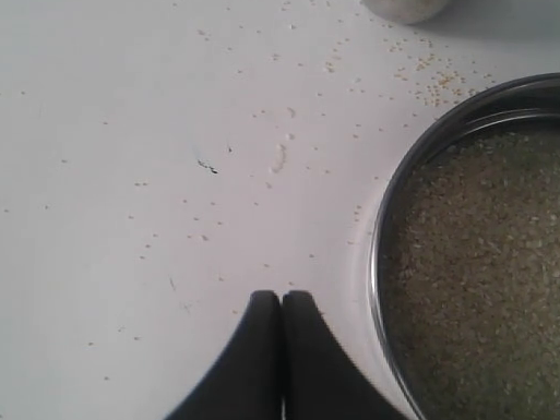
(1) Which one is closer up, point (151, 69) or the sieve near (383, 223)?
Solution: Looks like the sieve near (383, 223).
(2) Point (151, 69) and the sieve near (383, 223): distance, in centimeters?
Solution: About 18 centimeters.
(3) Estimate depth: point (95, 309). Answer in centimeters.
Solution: Roughly 30 centimeters from the viewpoint.
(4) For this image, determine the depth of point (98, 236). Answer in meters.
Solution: Roughly 0.31 meters from the viewpoint.
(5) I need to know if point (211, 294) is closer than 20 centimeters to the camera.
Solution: No.
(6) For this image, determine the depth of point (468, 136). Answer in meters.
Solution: Close to 0.31 meters.
